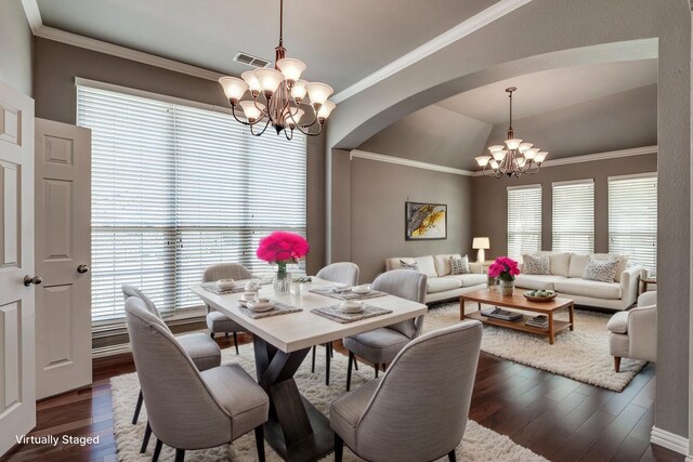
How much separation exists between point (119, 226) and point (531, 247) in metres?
6.95

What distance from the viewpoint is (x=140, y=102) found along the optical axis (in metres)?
3.43

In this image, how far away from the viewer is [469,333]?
4.15ft

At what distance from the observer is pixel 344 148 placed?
470 cm

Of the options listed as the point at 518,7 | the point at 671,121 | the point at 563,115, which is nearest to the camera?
the point at 671,121

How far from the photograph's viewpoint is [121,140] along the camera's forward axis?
131 inches

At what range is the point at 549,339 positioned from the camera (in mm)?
3676

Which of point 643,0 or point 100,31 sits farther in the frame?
point 100,31

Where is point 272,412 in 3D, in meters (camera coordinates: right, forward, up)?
(-0.46, 2.10, -1.14)

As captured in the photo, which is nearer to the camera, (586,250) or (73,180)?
(73,180)

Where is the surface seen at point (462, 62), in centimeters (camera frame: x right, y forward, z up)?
(100, 287, 145)

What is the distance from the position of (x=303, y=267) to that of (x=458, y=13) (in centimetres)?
327

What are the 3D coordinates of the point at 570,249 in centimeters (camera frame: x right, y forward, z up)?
(419, 628, -34)

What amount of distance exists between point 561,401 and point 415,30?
321 centimetres

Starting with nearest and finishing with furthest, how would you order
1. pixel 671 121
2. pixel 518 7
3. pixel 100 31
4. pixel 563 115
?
pixel 671 121 → pixel 518 7 → pixel 100 31 → pixel 563 115

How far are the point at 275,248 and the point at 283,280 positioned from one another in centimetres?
32

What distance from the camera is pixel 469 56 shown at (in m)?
2.82

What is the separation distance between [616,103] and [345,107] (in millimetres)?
4016

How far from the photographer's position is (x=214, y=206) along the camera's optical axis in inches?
153

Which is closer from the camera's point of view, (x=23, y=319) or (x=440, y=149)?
(x=23, y=319)

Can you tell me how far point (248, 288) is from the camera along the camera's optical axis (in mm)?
2396

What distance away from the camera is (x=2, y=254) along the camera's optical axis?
1.93 m

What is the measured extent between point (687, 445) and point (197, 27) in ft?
14.7
